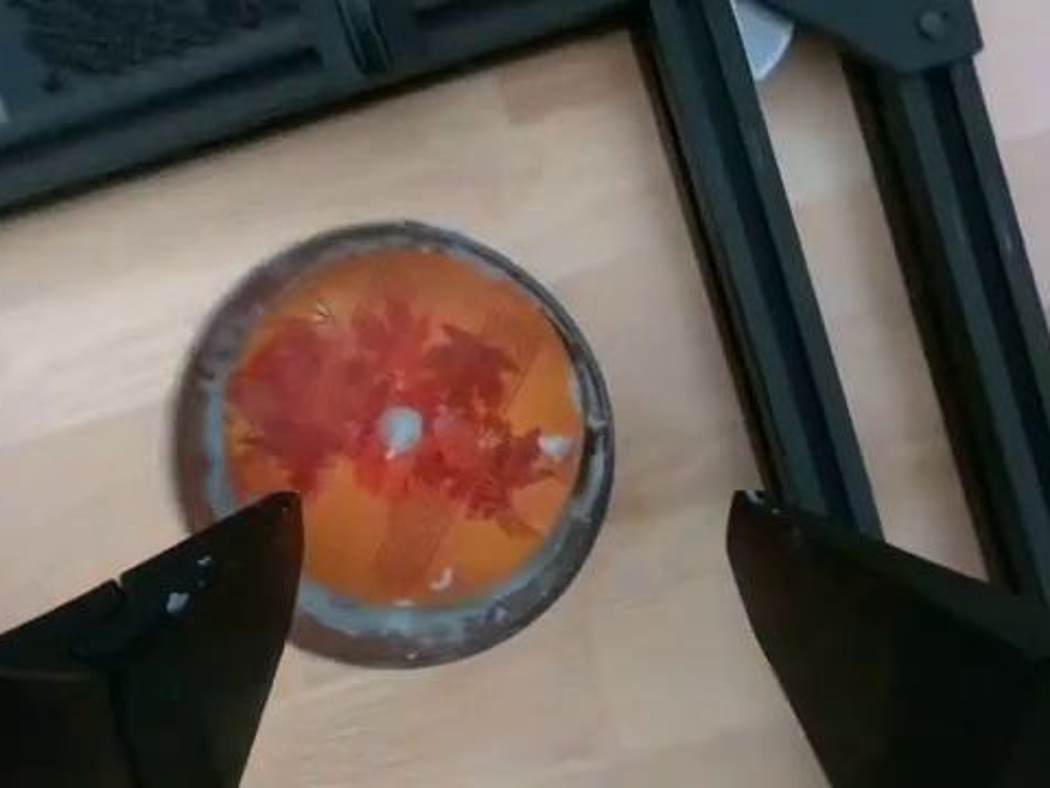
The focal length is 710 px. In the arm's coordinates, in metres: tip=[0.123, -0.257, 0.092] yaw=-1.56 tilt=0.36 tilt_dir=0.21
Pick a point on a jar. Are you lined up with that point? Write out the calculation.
Jar: pixel (392, 434)
Going straight down, the gripper lands at: (509, 500)
Gap right in the picture ~ -0.022 m
Gap up in the picture ~ 0.012 m
Picture right, in the arm's axes = (cos(yaw), sin(yaw)) = (cos(-1.56), sin(-1.56)) = (0.011, -1.000)
Picture up, in the arm's axes = (-sin(yaw), cos(yaw)) = (1.000, 0.011)
Move = gap right * picture right + gap up * picture up = -0.022 * (0.011, -1.000) + 0.012 * (1.000, 0.011) = (0.012, 0.022) m
New position = tip + move = (0.123, -0.257) + (0.012, 0.022) = (0.135, -0.235) m
Distance to move = sqrt(0.012**2 + 0.022**2) = 0.025 m
Lined up (within 0.02 m)? 0.025 >= 0.02, so no
